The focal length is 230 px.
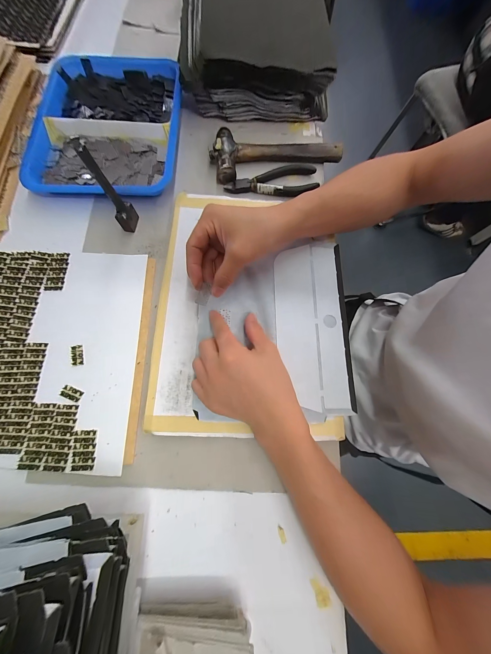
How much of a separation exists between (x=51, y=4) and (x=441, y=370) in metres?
0.870

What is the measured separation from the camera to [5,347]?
300 millimetres

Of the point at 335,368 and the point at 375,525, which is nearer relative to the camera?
the point at 375,525

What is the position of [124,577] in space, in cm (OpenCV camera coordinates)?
(-9.3, 19.2, 17.6)

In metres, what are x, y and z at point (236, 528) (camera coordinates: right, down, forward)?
(-0.011, 0.230, 0.262)

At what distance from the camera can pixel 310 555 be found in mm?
254

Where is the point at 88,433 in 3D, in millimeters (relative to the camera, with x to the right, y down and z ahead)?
(-189, 129, 277)

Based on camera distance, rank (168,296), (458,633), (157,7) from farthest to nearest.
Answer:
(157,7) → (168,296) → (458,633)

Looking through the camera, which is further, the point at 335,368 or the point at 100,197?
the point at 100,197

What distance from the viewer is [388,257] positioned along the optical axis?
1270 millimetres

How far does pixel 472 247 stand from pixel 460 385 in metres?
1.337

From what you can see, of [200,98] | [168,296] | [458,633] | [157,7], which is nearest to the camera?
[458,633]

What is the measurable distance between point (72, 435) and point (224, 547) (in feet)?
0.718

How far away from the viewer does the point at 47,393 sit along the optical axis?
0.288 m

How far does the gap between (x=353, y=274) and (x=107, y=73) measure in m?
1.295

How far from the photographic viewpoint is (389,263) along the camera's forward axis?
4.205 feet

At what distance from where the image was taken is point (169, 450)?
0.909 feet

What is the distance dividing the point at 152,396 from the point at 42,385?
0.466 ft

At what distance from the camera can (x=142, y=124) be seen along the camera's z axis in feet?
1.182

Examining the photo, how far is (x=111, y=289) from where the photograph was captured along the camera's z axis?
32.7cm

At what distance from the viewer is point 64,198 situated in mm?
330

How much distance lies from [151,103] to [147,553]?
2.093ft

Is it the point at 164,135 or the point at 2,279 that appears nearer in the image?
the point at 2,279
